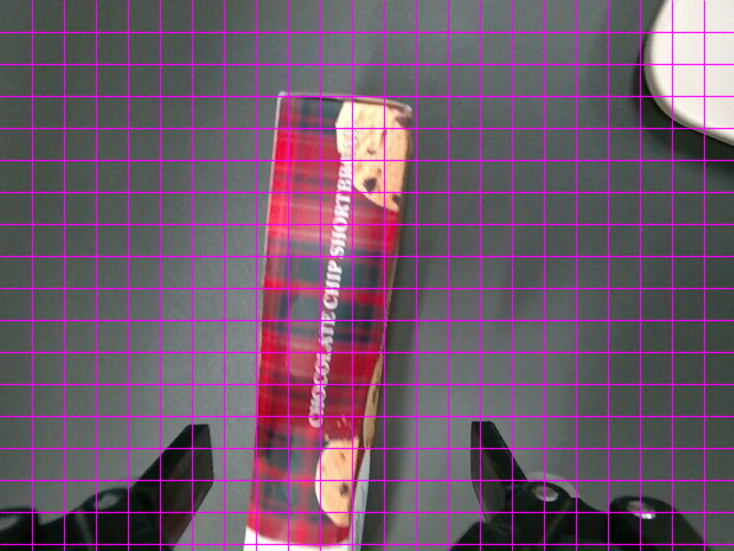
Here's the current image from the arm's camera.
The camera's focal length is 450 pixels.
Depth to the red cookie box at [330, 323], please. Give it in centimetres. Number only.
13.9
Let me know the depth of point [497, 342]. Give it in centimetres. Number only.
22.3
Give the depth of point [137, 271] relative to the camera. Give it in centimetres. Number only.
22.5
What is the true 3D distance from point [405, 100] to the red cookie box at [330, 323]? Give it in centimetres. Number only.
12.4
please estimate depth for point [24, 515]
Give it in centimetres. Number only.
9.8
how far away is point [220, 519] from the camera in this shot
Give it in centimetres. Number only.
23.8
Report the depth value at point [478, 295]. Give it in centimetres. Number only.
22.1
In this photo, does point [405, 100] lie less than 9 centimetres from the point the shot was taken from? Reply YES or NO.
NO
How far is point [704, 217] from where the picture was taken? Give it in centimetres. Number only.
21.2
